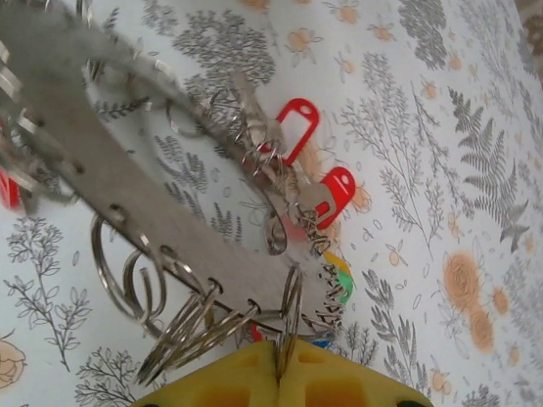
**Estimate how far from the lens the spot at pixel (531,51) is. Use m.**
Approximately 0.470 metres.

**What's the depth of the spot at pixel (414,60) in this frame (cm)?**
I'd say 30.7 centimetres.

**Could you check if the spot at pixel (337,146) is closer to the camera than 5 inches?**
no

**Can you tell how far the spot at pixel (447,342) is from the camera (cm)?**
The depth is 26.7 centimetres.

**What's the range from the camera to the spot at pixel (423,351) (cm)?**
Maybe 25.1 centimetres.

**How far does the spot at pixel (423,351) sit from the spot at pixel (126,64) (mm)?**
roughly 246 millimetres

